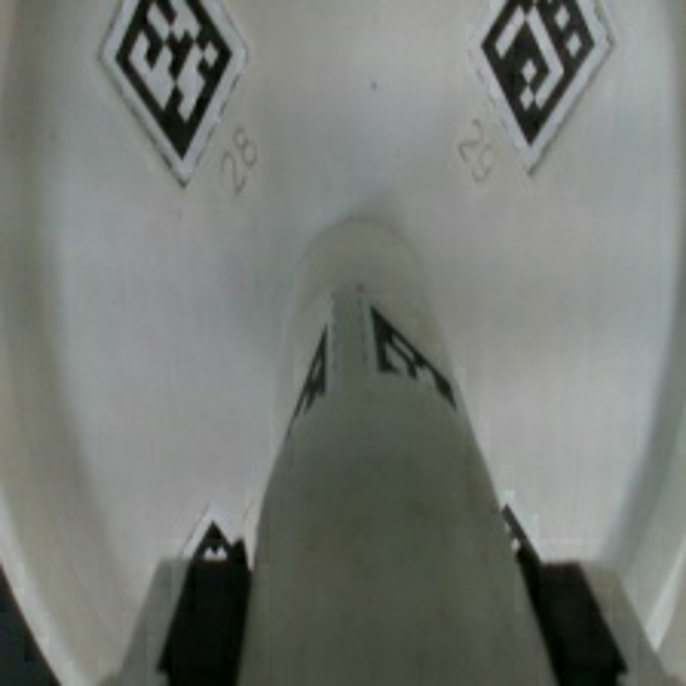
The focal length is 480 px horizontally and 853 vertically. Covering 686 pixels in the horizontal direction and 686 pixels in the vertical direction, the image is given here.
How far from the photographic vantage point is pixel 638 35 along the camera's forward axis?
0.397 feet

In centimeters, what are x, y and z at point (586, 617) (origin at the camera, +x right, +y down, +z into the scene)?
(3.7, 2.4, 7.5)

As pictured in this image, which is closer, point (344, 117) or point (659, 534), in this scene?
point (344, 117)

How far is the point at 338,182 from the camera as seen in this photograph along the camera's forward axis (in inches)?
5.06

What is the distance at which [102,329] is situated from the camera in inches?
5.36

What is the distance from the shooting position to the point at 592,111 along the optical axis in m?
0.125

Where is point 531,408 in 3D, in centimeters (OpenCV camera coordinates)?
(5.4, 1.2, 14.4)

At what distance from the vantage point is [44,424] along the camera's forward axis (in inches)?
5.47

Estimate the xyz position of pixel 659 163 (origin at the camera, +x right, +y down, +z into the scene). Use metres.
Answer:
(0.082, -0.026, 0.128)

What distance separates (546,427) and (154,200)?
0.117 m

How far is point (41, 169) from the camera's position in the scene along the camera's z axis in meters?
0.125

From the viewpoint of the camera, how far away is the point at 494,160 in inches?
5.03

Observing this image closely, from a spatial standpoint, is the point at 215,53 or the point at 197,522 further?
the point at 197,522

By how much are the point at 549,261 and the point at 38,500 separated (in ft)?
0.493

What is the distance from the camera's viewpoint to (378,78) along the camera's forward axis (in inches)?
4.83

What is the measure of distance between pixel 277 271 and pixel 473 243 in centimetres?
5.4

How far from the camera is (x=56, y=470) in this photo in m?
0.143

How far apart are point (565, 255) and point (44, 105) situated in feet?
0.452

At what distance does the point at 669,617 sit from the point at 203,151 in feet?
0.513

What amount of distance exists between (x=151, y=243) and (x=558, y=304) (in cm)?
11.3
